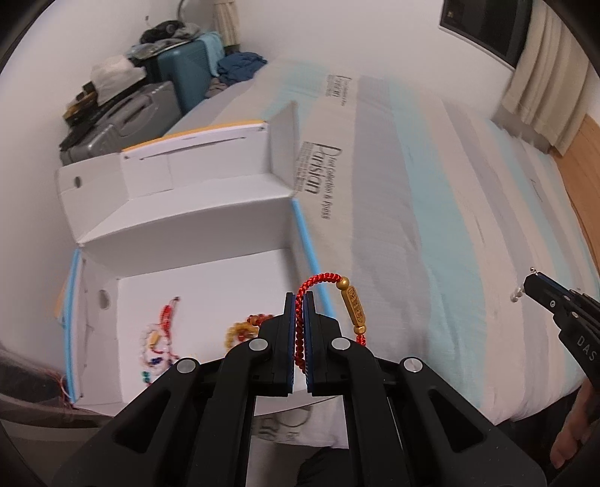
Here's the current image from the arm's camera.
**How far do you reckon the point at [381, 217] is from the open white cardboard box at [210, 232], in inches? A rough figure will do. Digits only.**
12

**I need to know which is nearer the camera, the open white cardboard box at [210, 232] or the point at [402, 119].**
open white cardboard box at [210, 232]

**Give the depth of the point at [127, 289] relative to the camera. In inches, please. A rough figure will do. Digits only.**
12

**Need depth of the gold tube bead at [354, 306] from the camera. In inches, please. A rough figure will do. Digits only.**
5

